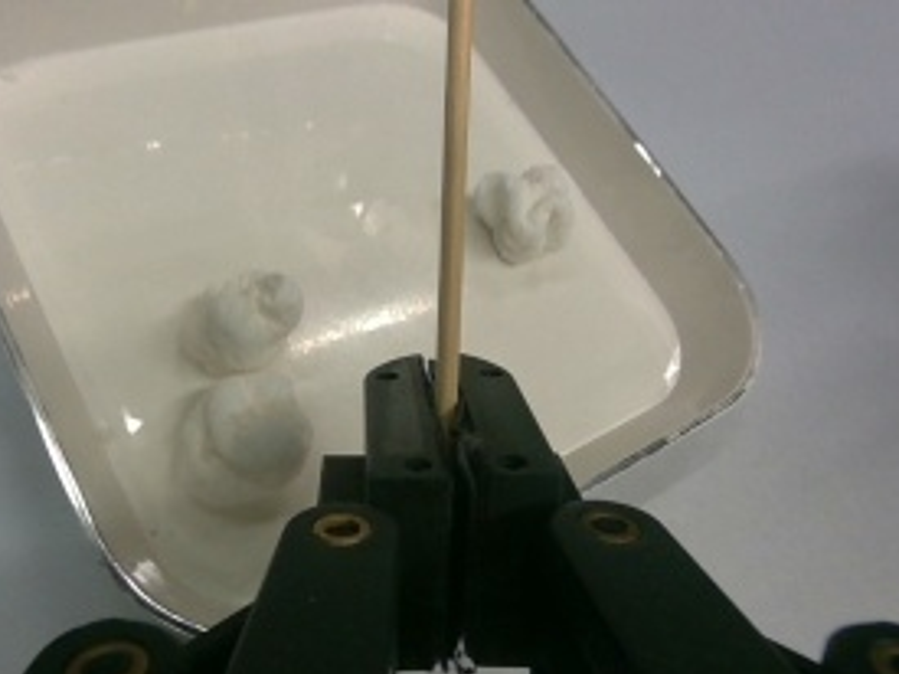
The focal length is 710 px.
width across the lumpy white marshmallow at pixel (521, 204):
2 cm.
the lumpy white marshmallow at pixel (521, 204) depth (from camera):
16 cm.
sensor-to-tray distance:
16 cm.
